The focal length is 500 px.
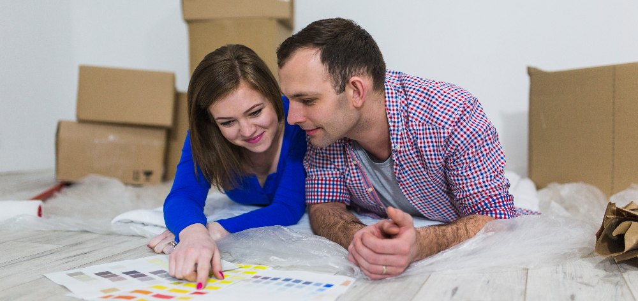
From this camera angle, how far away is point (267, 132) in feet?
4.37

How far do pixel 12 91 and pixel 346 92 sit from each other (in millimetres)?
2509

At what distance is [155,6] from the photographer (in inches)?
117

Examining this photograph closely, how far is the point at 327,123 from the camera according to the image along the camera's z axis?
1.15 metres

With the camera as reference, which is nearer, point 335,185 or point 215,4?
point 335,185

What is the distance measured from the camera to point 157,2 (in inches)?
116

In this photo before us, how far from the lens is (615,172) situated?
1.81 m

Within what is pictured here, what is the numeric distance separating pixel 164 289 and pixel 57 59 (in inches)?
109

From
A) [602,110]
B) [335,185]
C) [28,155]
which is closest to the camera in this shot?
[335,185]

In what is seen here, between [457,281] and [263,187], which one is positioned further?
[263,187]

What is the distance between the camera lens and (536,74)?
6.62ft

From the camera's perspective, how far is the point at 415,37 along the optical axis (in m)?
2.48

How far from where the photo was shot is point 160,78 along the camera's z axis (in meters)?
2.49

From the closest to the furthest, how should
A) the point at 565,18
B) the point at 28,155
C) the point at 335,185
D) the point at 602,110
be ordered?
the point at 335,185 → the point at 602,110 → the point at 565,18 → the point at 28,155

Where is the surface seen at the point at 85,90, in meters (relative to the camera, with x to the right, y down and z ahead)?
(-1.18, -0.30, 2.54)

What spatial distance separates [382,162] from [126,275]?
2.21 feet

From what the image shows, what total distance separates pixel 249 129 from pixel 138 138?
1.48 meters

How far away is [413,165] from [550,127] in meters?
1.00

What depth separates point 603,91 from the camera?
183 cm

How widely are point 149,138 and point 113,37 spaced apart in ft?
3.05

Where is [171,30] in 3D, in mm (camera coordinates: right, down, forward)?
(-865, -703, 2947)

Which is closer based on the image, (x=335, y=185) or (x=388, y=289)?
(x=388, y=289)

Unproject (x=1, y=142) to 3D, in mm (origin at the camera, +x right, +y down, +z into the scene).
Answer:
(-1794, -45, 2834)
